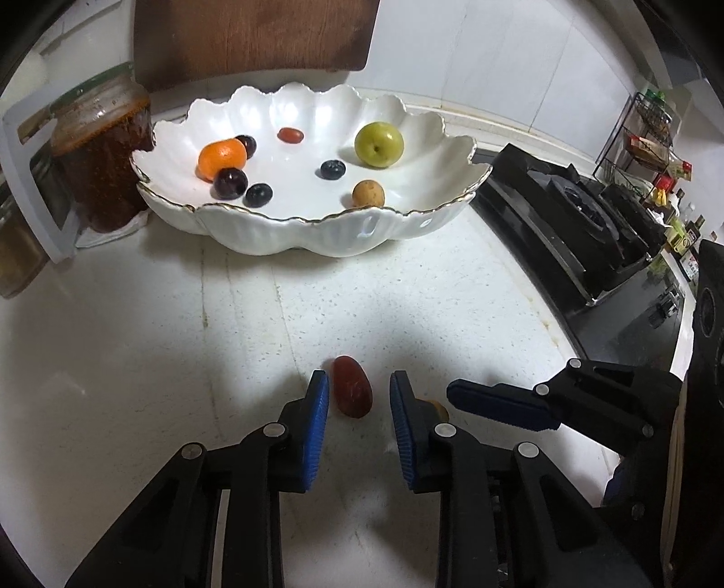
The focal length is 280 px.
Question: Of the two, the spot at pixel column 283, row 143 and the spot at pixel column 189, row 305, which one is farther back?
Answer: The farther one is the spot at pixel column 283, row 143.

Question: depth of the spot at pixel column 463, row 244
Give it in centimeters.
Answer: 22.4 cm, roughly.

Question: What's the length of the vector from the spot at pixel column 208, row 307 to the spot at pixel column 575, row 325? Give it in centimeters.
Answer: About 28.5 cm apart.

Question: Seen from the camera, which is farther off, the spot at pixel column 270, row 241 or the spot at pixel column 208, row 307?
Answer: It would be the spot at pixel column 208, row 307.

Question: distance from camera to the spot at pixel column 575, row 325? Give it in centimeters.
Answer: It's 18.8 cm away.

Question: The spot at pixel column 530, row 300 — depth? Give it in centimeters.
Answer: Roughly 20.1 cm.

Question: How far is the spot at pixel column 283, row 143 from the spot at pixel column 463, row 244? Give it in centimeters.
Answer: They're about 21.9 cm apart.

